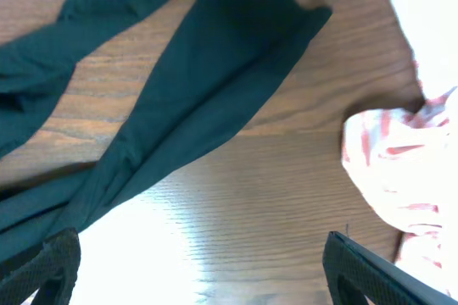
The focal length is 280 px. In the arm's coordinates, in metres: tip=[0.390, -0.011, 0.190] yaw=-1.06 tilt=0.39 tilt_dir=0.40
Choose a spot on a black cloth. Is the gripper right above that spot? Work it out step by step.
Black cloth: pixel (235, 49)
Spot straight below the gripper: (194, 176)
Error right in the picture ≈ 0.041 m
Error up in the picture ≈ 0.133 m
Picture right, in the arm's axes = (cos(yaw), sin(yaw)) = (cos(-1.06), sin(-1.06)) = (0.489, -0.872)
Picture up, in the arm's axes = (-sin(yaw), cos(yaw)) = (0.872, 0.489)
Move = error right × picture right + error up × picture up = 0.041 × (0.489, -0.872) + 0.133 × (0.872, 0.489) = (0.136, 0.029) m
Goal = tip + move = (0.390, -0.011) + (0.136, 0.029) = (0.526, 0.018) m
Length of the move = √(0.136² + 0.029²) = 0.139 m
Lined up (within 0.02 m)? 0.139 ≥ 0.02, so no
